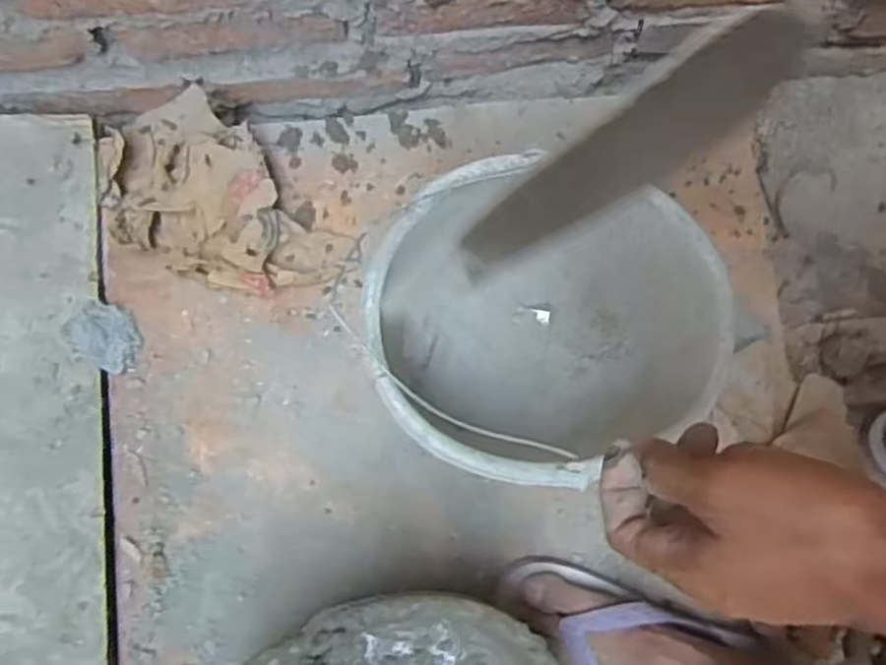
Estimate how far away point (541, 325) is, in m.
0.514
